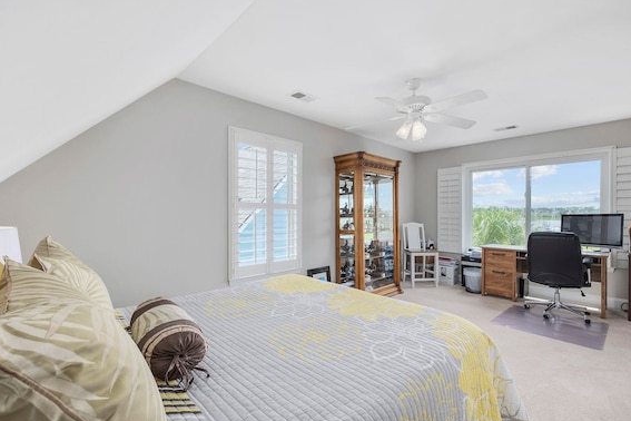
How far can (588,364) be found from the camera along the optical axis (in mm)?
2575

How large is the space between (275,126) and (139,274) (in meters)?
2.20

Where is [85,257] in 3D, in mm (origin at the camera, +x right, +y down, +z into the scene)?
(-1839, 381, 2489)

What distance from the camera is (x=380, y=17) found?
2.03m

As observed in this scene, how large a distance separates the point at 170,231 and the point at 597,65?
407cm

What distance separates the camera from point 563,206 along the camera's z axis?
15.4 feet

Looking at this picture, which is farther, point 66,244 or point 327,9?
point 66,244

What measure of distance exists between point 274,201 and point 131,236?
1545 mm

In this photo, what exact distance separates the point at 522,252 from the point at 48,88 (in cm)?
531

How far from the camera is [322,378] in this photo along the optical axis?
105 cm

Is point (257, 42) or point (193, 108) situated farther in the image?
point (193, 108)

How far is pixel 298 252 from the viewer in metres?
3.99

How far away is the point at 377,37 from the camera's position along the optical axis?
7.40 feet

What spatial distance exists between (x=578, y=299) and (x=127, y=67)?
5905 mm

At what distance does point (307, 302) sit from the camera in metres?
1.95

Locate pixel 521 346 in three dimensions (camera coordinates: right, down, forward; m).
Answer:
(2.00, 1.33, 2.94)

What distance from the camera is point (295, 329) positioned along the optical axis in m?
1.51

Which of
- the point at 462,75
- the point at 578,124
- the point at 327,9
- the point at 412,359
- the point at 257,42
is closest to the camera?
the point at 412,359

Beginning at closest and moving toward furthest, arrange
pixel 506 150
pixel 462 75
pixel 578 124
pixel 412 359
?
1. pixel 412 359
2. pixel 462 75
3. pixel 578 124
4. pixel 506 150

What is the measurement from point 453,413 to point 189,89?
10.7 ft

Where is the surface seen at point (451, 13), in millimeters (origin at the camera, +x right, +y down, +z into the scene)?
(874, -1260, 1995)

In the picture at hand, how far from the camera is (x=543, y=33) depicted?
7.22 ft

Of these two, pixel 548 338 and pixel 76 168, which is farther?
pixel 548 338
